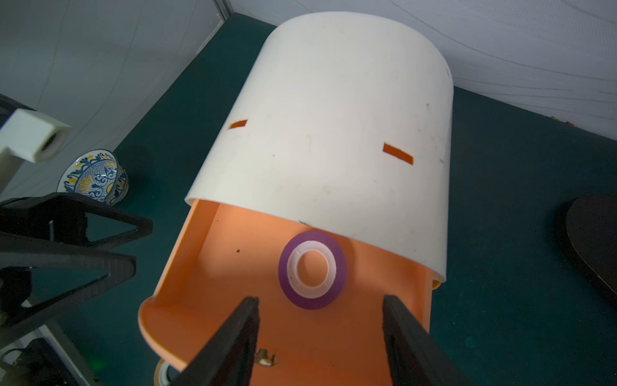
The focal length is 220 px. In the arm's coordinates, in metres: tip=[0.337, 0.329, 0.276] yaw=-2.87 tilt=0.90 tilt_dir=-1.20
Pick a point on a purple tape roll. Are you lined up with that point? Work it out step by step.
Purple tape roll: at (311, 240)
Spot straight below the gripper: (331, 306)
Offset right in the image ≈ -0.014 m
Offset up in the image ≈ 0.046 m
Image right, in the arm's axes = (cos(yaw), sin(yaw)) = (cos(-2.87), sin(-2.87)) = (-0.963, -0.268)
Image up, in the arm's axes = (-sin(yaw), cos(yaw)) = (0.268, -0.963)
Move = offset right × image right + offset up × image up = -0.014 × (-0.963, -0.268) + 0.046 × (0.268, -0.963) = (0.026, -0.041) m
Target = tip + move = (0.337, 0.329) + (0.026, -0.041) = (0.363, 0.288) m
Distance to move = √(0.026² + (-0.041)²) = 0.049 m
Lined up (within 0.02 m)? 0.049 ≥ 0.02, so no
